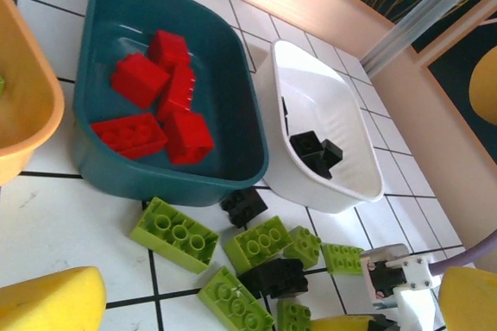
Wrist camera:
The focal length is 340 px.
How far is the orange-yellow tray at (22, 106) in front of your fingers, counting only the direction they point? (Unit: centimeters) 16.7
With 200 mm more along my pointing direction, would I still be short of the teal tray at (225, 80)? Yes.
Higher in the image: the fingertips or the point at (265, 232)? The point at (265, 232).
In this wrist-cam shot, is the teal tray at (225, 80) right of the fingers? No.
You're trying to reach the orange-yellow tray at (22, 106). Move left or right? left
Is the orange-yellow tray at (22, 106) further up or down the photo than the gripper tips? Up.
